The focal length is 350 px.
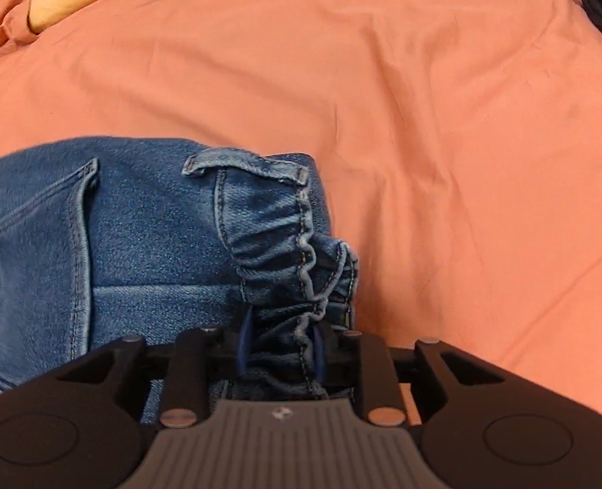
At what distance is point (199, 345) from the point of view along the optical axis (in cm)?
8.3

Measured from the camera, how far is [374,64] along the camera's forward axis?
23.9 centimetres

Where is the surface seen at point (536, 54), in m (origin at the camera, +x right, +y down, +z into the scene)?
(0.228, -0.178, 0.242)

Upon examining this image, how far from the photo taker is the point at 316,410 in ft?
0.193

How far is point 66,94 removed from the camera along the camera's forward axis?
0.892ft

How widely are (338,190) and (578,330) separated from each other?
0.161 metres

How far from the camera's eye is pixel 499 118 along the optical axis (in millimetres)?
208

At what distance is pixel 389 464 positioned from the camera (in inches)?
1.77

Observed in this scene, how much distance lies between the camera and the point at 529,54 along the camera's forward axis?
243mm

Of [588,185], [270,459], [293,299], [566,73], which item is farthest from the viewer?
[566,73]

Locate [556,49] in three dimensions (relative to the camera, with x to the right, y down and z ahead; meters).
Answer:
(0.269, -0.198, 0.248)

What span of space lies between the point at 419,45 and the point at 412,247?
18.7cm

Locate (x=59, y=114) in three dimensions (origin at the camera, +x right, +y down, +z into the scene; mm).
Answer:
(-229, -122, 258)

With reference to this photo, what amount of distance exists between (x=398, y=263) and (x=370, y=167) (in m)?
0.061

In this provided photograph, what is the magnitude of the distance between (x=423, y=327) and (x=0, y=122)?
1.509ft

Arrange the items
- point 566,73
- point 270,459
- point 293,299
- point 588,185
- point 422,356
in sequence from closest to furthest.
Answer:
point 270,459, point 422,356, point 293,299, point 588,185, point 566,73

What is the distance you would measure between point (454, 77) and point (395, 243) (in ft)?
0.503

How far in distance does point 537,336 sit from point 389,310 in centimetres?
8.3

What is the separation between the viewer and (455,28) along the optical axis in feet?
0.851

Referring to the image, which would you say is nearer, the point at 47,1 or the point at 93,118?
the point at 93,118

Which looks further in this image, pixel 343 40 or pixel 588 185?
pixel 343 40

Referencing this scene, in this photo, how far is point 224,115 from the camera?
227mm

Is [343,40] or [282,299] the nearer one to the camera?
[282,299]
